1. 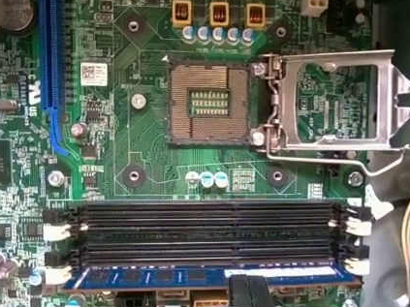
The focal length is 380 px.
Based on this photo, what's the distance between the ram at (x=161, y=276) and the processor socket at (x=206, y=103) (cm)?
8.9 centimeters
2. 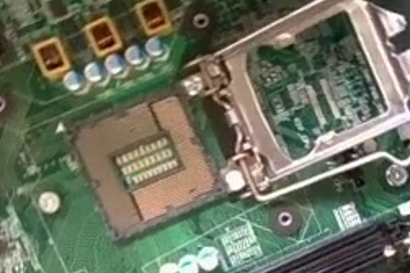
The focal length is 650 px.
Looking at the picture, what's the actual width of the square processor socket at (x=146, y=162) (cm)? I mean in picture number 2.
3.9 centimeters
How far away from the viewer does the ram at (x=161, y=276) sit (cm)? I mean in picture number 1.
18.0 centimeters
